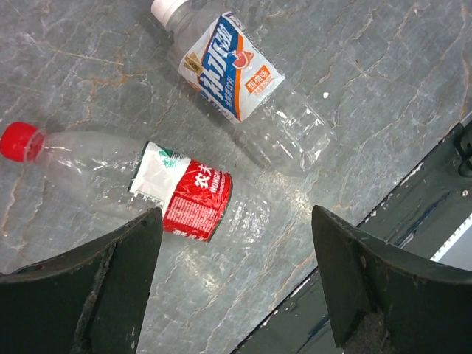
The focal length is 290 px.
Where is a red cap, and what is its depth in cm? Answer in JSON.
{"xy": [22, 139], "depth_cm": 22.1}
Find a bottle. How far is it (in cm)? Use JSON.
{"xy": [122, 177], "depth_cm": 23.8}
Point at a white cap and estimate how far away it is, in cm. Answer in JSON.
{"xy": [163, 10], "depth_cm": 23.5}
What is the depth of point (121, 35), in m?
0.268
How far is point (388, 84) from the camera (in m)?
0.345
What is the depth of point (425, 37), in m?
0.351
